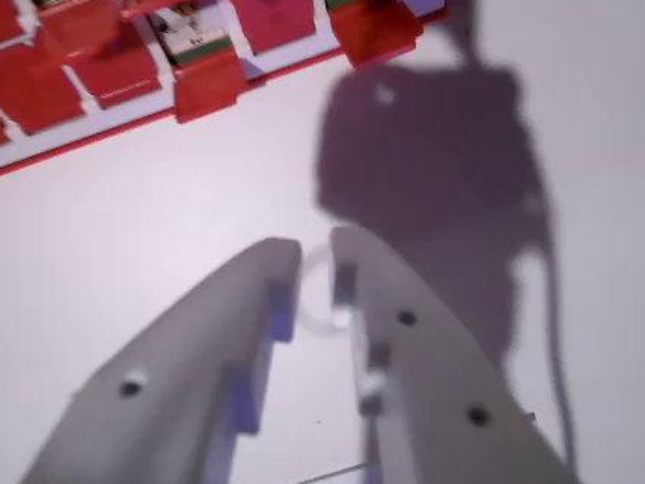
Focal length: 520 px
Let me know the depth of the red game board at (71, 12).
Looks like 0.155 meters.
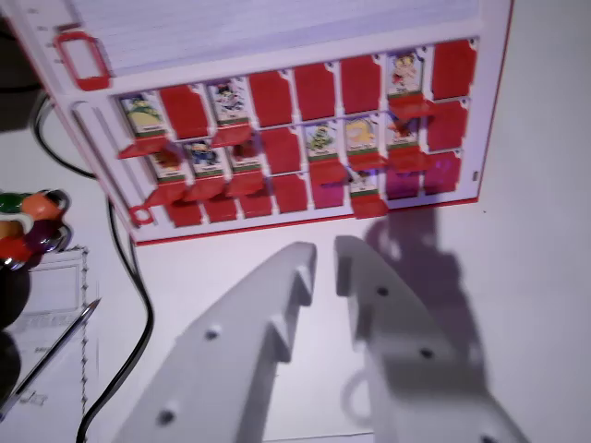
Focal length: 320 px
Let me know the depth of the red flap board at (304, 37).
Looks like 0.205 meters.
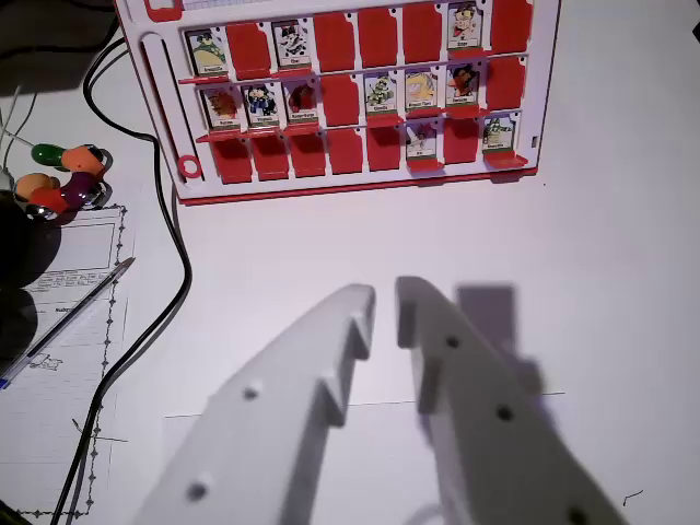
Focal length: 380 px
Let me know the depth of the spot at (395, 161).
Looks like 0.315 meters.
